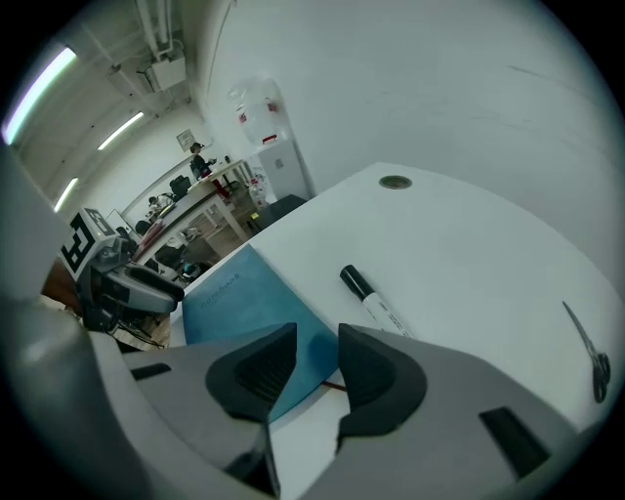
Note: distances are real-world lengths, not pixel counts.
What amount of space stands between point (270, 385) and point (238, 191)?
4284mm

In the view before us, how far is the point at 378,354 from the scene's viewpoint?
0.198 ft

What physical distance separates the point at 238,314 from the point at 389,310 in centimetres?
15.3

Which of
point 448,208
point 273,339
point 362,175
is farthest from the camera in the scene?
point 362,175

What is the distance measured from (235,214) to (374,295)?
2989mm

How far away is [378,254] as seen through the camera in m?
0.17

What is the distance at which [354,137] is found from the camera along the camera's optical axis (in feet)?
1.87

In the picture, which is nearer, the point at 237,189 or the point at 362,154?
the point at 362,154

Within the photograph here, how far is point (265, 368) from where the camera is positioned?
0.207ft

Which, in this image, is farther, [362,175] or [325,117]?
[325,117]

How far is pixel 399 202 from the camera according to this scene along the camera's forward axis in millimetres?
225

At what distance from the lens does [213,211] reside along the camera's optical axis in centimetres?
263.1

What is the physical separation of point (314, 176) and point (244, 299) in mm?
1051

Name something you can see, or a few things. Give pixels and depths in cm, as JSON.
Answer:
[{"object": "black-capped white marker", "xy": [376, 302], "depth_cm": 11.8}]

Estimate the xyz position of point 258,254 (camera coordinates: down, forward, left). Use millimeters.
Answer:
(5, 213, 83)

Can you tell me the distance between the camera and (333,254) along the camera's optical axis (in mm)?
186

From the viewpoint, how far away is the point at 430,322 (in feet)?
0.34

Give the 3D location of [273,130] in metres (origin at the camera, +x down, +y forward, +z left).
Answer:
(-0.844, 0.848, 0.279)
